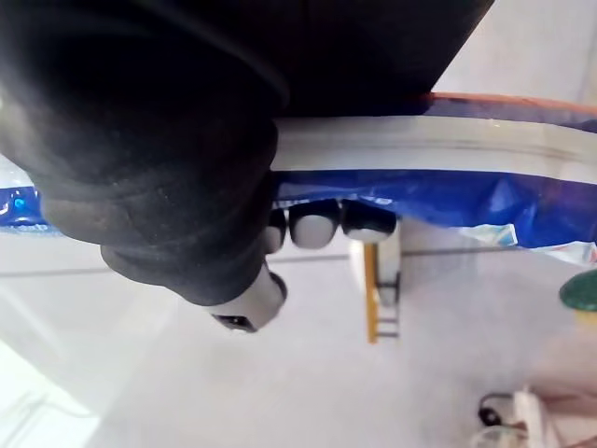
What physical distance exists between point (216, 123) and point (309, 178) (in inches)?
1.66

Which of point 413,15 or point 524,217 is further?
point 524,217

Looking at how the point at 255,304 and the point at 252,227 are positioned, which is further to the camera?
the point at 255,304

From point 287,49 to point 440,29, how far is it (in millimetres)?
35

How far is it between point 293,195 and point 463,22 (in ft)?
0.19

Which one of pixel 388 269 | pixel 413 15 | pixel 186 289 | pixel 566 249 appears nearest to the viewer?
pixel 413 15

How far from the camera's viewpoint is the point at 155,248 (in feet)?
0.21

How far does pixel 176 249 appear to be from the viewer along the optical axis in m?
0.07

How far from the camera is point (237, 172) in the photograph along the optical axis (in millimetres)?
61

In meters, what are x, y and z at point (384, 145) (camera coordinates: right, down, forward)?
(0.028, -0.026, 0.084)

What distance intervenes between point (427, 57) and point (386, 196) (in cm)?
3.9

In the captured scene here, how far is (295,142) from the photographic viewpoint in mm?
84

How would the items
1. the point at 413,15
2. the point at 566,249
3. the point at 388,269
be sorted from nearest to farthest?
the point at 413,15, the point at 566,249, the point at 388,269

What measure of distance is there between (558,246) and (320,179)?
9.1 centimetres

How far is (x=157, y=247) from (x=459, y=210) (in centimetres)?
9.3

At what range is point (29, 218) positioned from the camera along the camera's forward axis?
105 mm

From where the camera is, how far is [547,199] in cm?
9.0

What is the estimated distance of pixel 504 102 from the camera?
8.7cm

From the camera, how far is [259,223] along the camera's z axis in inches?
3.01

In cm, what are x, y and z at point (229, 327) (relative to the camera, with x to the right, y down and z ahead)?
(-2.4, 3.6, 10.8)

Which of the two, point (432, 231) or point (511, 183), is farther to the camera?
point (432, 231)

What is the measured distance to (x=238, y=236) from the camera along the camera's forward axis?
0.07m

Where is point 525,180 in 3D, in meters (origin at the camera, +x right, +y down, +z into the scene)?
(0.074, -0.017, 0.089)
